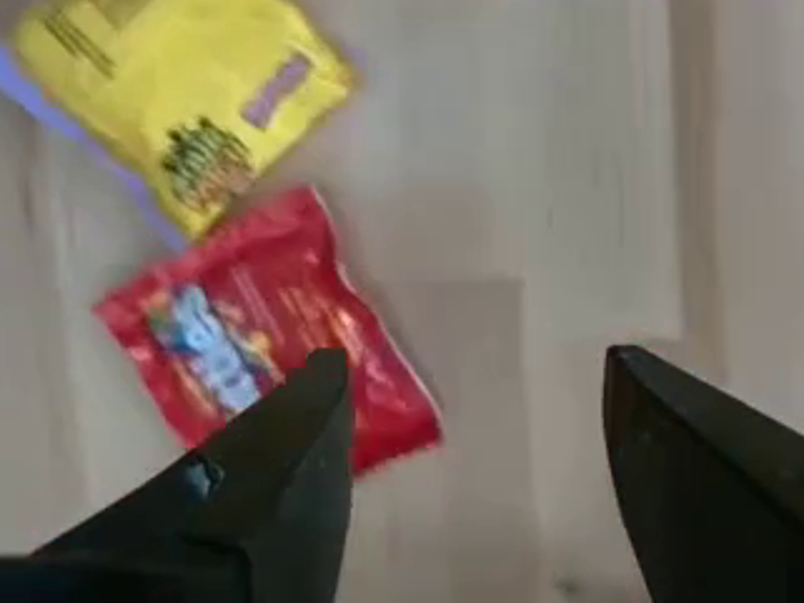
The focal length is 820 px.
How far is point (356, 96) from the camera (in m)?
0.225
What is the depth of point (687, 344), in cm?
22.6
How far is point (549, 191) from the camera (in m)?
0.224
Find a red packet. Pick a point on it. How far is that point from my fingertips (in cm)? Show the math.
Where the fingertips would meet: pixel (502, 394), depth ≈ 10.9 cm
Red packet: pixel (264, 336), depth ≈ 22.7 cm
Ahead = object depth - fingertip depth = 22.7 - 10.9 = 11.8 cm
Right of the fingertips ≈ -5.5 cm
Down from the fingertips ≈ 0.4 cm
Straight-line distance = sqrt(ahead^2 + right^2 + down^2) = sqrt(11.8^2 + (-5.5)^2 + 0.4^2) = 13.0 cm
